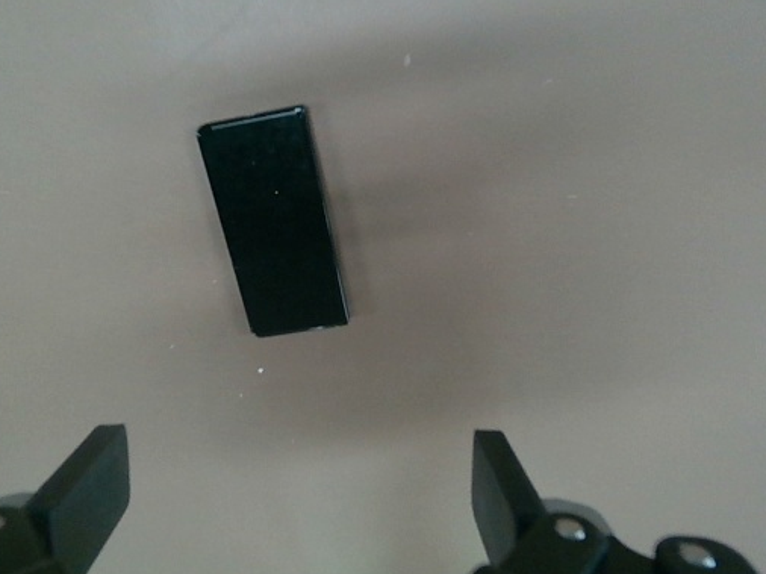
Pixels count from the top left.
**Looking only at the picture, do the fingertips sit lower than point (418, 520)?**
no

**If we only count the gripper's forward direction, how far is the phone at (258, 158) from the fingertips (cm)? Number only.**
22.6

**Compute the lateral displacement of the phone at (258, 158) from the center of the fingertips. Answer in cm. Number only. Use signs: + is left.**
+4.3

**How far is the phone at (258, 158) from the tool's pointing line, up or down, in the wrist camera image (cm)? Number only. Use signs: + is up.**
+8.0

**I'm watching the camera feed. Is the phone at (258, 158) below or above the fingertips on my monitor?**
above

